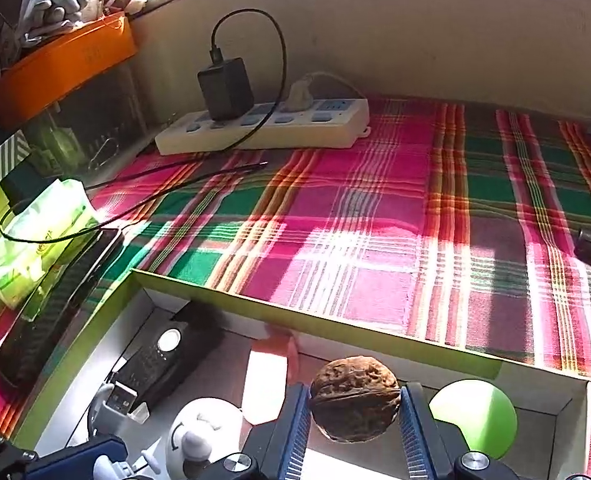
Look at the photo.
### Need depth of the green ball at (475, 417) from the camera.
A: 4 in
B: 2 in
A

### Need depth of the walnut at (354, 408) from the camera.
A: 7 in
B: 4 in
B

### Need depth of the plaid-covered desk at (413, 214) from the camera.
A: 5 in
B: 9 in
B

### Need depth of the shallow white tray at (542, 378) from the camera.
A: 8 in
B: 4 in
B

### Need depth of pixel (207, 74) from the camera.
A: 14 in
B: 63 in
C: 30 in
A

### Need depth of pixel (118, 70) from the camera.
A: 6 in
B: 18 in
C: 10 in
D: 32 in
B

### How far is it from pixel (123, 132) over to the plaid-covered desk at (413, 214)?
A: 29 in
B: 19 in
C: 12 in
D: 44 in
B

